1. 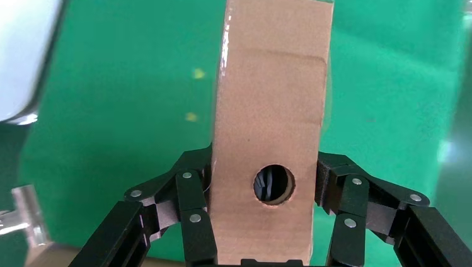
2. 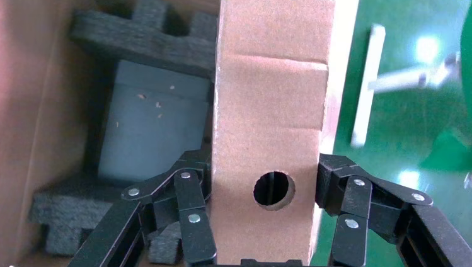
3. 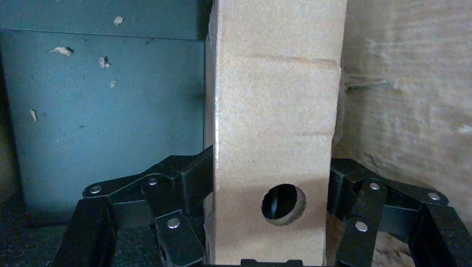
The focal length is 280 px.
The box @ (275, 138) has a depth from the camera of 12.1 cm.
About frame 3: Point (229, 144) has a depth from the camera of 11.9 cm.
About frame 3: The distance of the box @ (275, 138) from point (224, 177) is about 2.8 cm.
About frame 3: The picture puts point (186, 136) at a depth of 25.4 cm.
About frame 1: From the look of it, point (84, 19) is 36.6 cm from the camera.
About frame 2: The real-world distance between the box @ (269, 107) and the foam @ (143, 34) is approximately 30.5 cm.
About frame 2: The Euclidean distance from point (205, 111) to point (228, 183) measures 36.3 cm.
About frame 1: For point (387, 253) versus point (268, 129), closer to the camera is point (268, 129).
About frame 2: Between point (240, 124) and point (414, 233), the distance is 7.7 cm.
